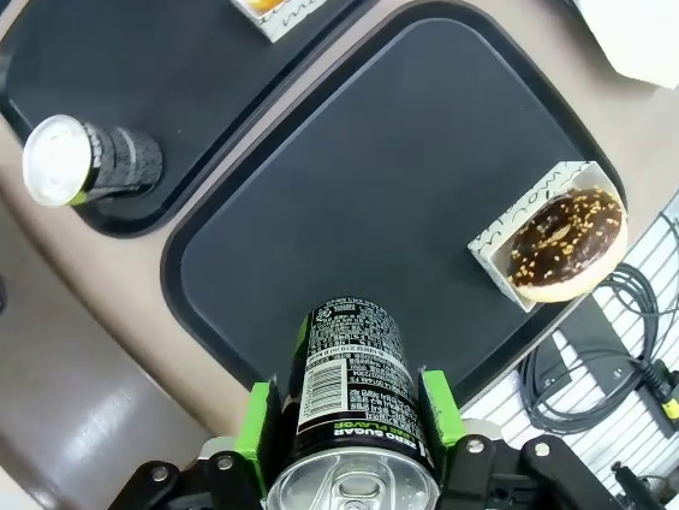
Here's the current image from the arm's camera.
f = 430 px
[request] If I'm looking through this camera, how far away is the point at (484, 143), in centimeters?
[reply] 31.7 centimeters.
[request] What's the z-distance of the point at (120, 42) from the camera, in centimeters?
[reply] 30.3 centimeters.
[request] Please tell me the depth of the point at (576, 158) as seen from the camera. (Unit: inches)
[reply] 12.5 inches.
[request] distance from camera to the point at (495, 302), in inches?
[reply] 13.3 inches.
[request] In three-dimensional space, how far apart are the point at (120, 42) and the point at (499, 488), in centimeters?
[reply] 38.8 centimeters.
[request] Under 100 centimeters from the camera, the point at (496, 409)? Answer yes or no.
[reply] Yes.
